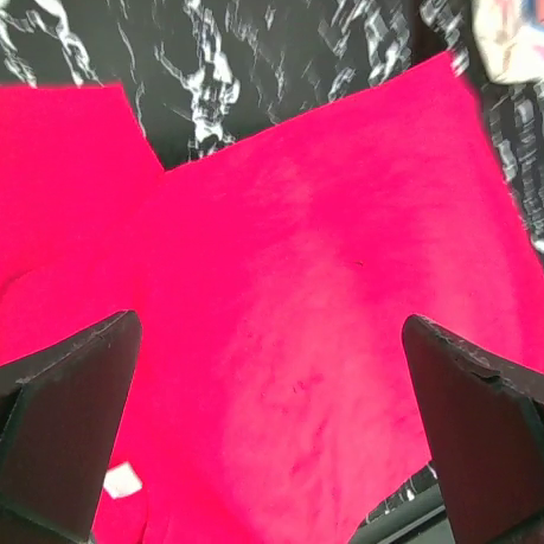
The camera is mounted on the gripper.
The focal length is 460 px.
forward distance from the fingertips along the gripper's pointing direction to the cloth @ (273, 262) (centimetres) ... 22.8
